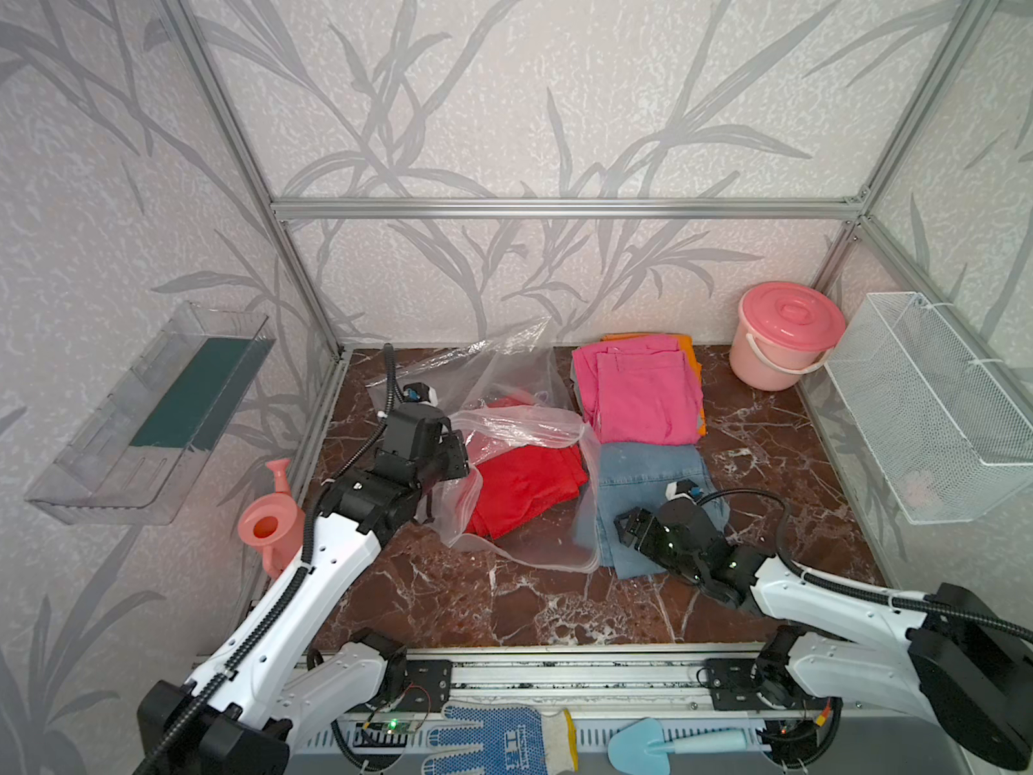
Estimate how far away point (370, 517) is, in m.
0.498
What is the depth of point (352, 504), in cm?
51.1
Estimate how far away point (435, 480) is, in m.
0.633
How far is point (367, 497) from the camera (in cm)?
51.5
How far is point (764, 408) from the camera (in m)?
1.114
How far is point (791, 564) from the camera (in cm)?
58.6
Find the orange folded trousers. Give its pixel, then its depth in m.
(691, 356), 1.152 m
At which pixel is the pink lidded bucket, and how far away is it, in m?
(766, 354), 1.023 m
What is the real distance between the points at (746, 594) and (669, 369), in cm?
55.0
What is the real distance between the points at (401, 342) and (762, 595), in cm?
101.5
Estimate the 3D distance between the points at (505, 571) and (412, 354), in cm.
61.0
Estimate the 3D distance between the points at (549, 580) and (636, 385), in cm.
43.9
